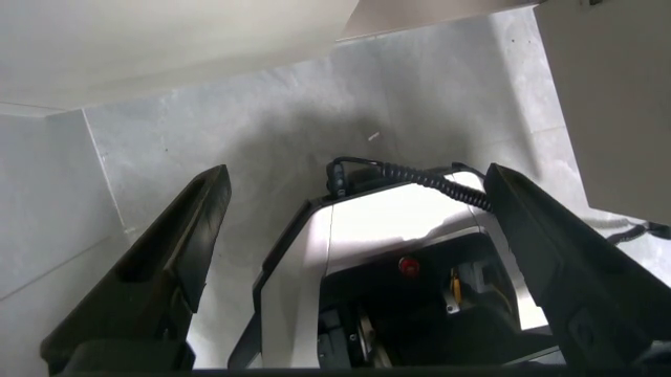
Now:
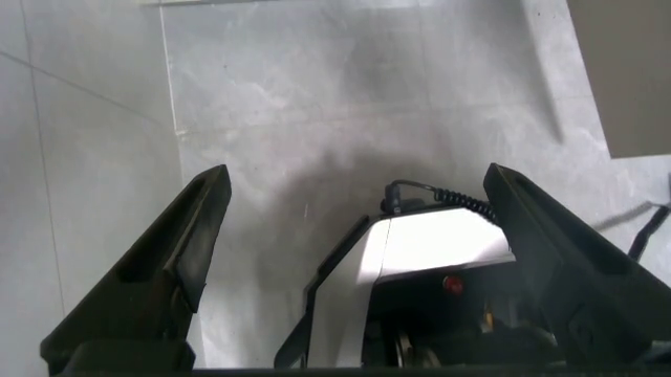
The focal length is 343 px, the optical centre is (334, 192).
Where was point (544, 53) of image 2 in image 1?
[520, 85]
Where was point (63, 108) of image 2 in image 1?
out of view
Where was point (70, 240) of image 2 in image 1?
out of view
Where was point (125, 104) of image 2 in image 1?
[54, 259]
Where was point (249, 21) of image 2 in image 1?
[184, 94]
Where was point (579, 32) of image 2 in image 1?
[557, 80]
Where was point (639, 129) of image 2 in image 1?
[616, 192]
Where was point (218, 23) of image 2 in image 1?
[149, 102]
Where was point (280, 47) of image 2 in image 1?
[225, 120]
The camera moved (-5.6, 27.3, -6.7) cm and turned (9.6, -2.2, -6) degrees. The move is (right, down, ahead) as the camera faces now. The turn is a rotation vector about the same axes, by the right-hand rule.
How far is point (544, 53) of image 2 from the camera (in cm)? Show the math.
Same point in image 1: (520, 85)
Lens distortion: small
With the camera's turn undone = (520, 85) rotated by (-9.6, 2.2, 6) degrees = (538, 164)
Disparity in y = 164 − 53 = 111 px
Pixels from centre = 164 − 192 = -28 px
Depth = (focal length × move down − pixels from centre × move ahead) / disparity = (343 × 27.3 − (-28) × (-6.7)) / 111 = (9363.9 − 187.6) / 111 = 9176.3 / 111 = 82.7 cm
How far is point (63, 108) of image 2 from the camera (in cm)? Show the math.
Same point in image 1: out of view, so can't triangulate
Estimated depth ≈ 38.9 cm
